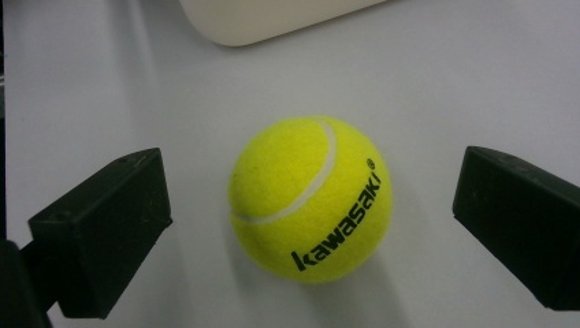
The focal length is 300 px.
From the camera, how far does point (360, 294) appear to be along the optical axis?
0.139 meters

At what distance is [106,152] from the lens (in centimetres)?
17.1

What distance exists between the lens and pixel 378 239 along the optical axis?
0.345 feet

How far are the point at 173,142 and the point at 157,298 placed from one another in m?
0.083

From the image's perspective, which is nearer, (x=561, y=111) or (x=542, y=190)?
(x=542, y=190)

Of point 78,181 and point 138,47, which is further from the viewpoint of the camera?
point 138,47

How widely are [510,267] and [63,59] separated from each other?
0.263 metres

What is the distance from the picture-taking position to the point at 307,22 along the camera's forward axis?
7.61 inches

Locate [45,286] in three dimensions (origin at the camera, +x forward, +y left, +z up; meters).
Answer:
(0.058, 0.048, -0.024)

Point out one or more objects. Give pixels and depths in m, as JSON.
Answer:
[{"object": "tennis ball", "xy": [311, 198], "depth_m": 0.094}]

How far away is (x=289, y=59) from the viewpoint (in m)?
0.196

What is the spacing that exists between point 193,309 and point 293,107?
12.1 cm

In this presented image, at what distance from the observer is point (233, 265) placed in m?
0.145

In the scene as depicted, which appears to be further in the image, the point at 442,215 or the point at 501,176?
the point at 442,215

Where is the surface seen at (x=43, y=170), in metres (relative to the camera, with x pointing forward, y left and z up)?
(0.168, 0.140, -0.003)

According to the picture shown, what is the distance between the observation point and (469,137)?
17.1 centimetres

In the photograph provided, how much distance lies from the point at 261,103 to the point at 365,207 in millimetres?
108

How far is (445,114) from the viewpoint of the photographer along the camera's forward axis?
17.8 cm
